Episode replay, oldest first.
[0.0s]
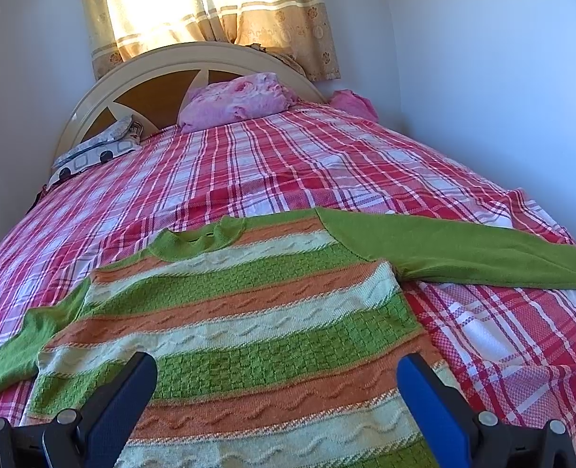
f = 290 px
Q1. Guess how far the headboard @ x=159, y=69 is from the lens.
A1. 148.6 cm

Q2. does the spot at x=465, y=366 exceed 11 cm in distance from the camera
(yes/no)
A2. yes

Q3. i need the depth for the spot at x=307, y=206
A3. 45.7 cm

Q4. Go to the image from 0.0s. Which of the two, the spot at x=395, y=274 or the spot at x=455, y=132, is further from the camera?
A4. the spot at x=455, y=132

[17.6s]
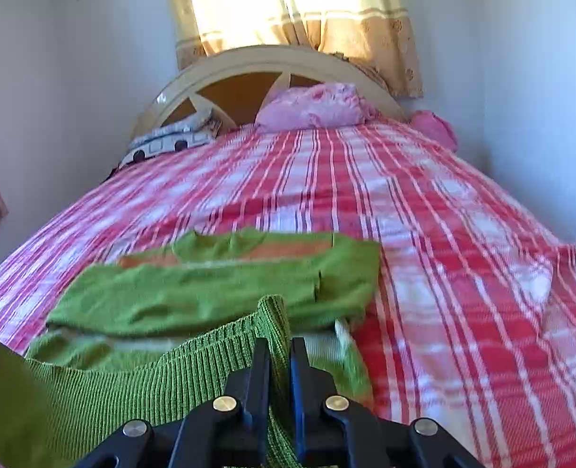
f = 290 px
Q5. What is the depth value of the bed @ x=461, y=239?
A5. 36.3 cm

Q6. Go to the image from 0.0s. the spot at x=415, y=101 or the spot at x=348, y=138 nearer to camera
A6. the spot at x=348, y=138

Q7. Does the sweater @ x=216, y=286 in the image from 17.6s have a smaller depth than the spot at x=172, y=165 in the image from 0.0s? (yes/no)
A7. yes

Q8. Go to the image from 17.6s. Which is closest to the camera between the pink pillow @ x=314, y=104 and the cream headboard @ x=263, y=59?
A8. the pink pillow

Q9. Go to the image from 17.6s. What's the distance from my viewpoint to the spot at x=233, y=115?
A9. 180.6 cm

